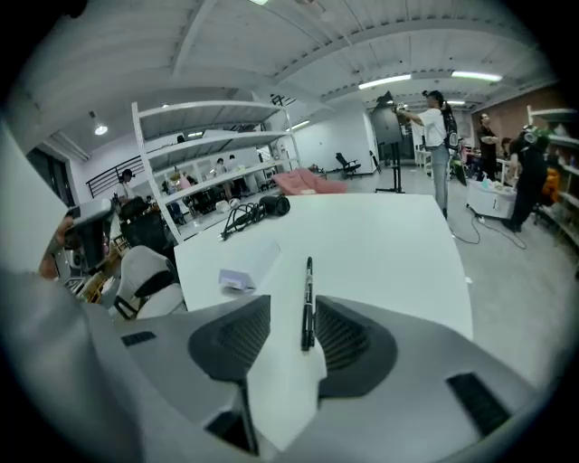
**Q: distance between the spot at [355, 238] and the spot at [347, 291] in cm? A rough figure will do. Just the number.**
13

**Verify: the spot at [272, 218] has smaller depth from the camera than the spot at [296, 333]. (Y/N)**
N

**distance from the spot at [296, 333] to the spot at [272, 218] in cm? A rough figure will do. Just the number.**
38

